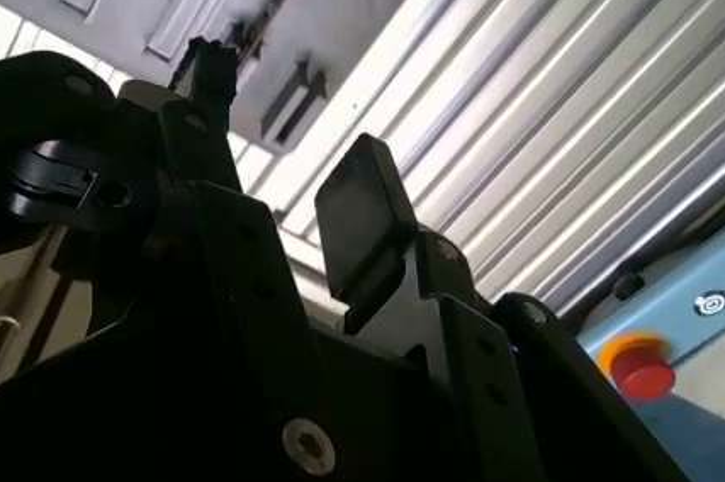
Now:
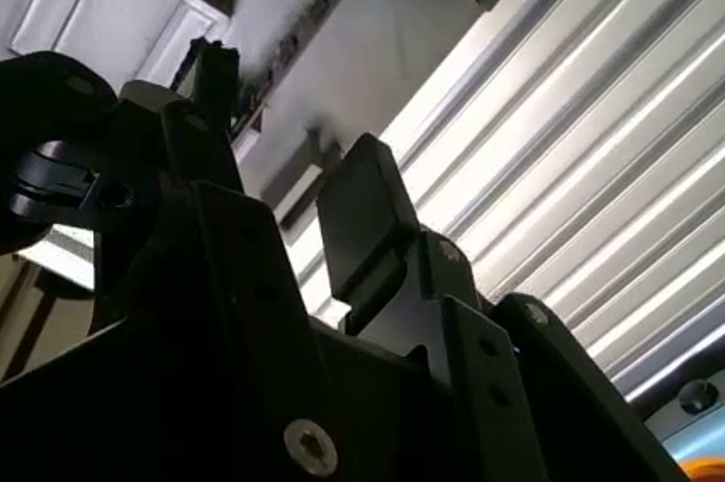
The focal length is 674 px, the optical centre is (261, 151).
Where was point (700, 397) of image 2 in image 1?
[629, 287]
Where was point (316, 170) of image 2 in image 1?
[305, 90]
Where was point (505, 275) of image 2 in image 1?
[465, 187]
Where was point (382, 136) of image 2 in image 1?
[358, 67]
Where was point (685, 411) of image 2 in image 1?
[618, 299]
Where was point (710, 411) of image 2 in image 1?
[636, 295]
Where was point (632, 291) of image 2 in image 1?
[572, 198]
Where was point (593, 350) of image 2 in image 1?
[543, 253]
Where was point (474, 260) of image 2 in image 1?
[439, 173]
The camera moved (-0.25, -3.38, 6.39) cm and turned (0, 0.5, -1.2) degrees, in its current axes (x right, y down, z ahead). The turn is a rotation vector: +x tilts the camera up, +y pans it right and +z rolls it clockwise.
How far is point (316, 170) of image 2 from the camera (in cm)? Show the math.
Match in image 1: (305, 90)
Lens distortion: small
Without the rotation = (305, 90) rotated by (0, -0.5, 1.2) degrees = (300, 91)
Parallax in y = 91 − 170 = -79 px
Pixels from centre = 91 − 151 = -60 px
Depth = (focal length × move down − pixels from centre × move ahead) ÷ parallax = (674 × (-3.38) − (-60) × 6.39) ÷ (-79) = (-2278.12 − (-383.4)) ÷ (-79) = -1894.72 ÷ (-79) = 24.0 cm
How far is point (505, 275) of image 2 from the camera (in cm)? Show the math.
Match in image 1: (465, 187)
Lens distortion: small
Without the rotation = (465, 187) rotated by (0, -0.5, 1.2) degrees = (458, 191)
Parallax in y = 191 − 275 = -84 px
Pixels from centre = 191 − 151 = 40 px
Depth = (focal length × move down − pixels from centre × move ahead) ÷ parallax = (674 × (-3.38) − 40 × 6.39) ÷ (-84) = (-2278.12 − 255.6) ÷ (-84) = -2533.72 ÷ (-84) = 30.2 cm
